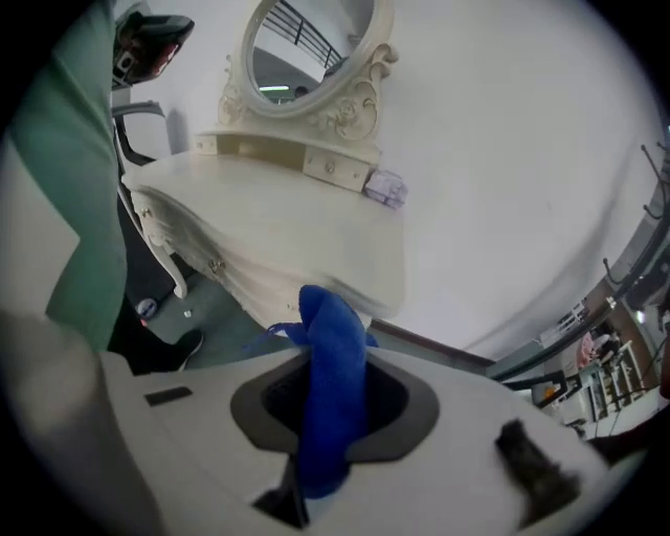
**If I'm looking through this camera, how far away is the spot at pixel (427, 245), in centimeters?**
About 51.6 centimeters.

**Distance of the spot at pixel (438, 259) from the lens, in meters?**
Around 0.532 meters.

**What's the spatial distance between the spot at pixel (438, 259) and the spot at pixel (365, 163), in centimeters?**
Around 42.6 centimeters, point to point.

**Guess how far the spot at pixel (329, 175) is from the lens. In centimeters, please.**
Somewhere near 36.5 centimeters.

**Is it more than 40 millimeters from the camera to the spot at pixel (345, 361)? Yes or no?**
yes

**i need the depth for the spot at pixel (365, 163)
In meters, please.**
Close to 0.329 meters.

